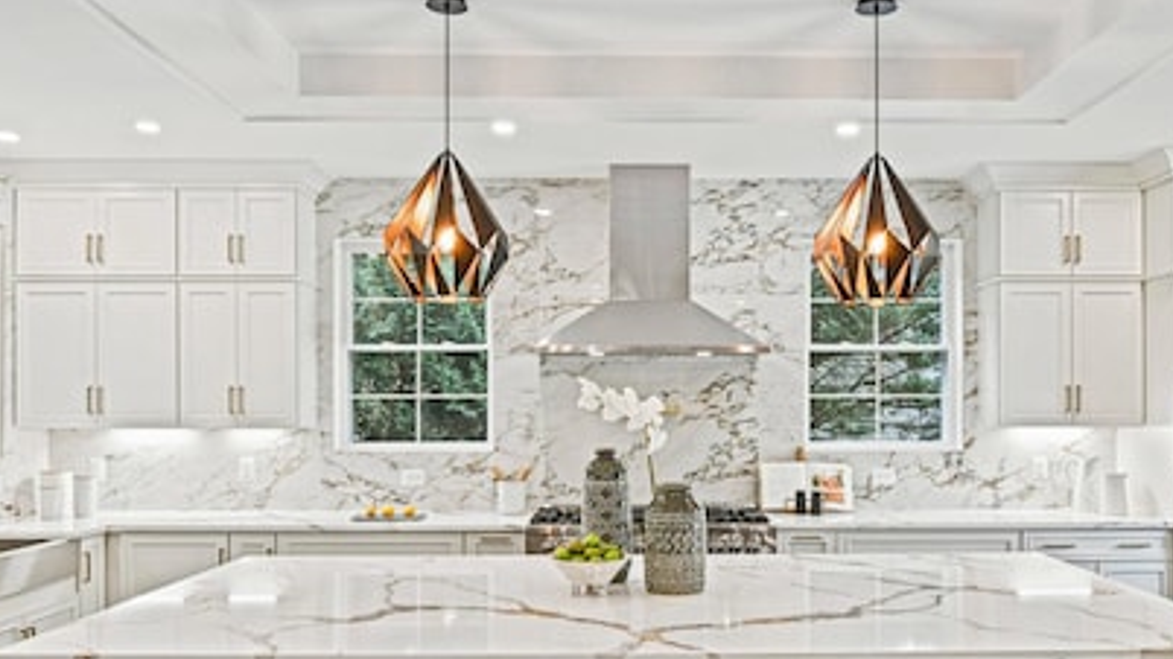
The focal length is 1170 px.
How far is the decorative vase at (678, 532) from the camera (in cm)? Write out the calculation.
Endpoints: (674, 482), (674, 596)
True size ≈ 31.8 cm
Apparent size = 596 - 482 = 114 px
Distance = focal length × true size / apparent size = 1170 × 31.8 / 114 = 326.4 cm
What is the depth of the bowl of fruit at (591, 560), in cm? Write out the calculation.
Endpoints: (553, 561), (630, 561)
True size ≈ 21.1 cm
Apparent size = 630 - 553 = 77 px
Distance = focal length × true size / apparent size = 1170 × 21.1 / 77 = 320.6 cm
